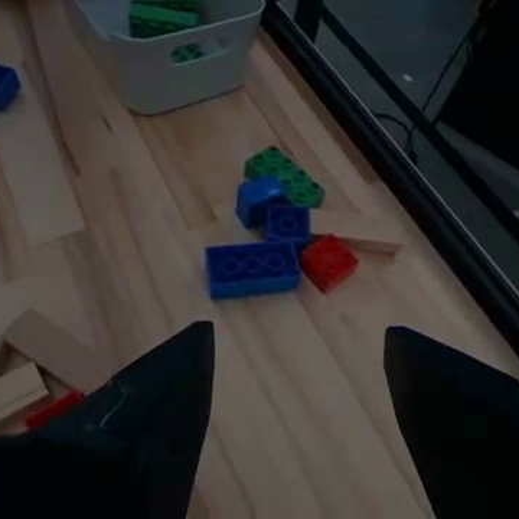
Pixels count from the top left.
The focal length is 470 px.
In the approach direction, what's the distance between the fingertips and the pale plastic bin at pixel x=159, y=85?
Around 32.7 centimeters
Which side would I find the blue brick at pixel x=251, y=268 on relative to my fingers, left or right?
Left
Determine the axial distance between the fingertips and the blue brick at pixel x=251, y=268.
Around 21.7 centimeters
Operator check: the pale plastic bin at pixel x=159, y=85 left or right of TCP?
Left
Using the camera on my hand, how far up or down is the pale plastic bin at pixel x=159, y=85 from where I point?
Up by 5.6 centimeters
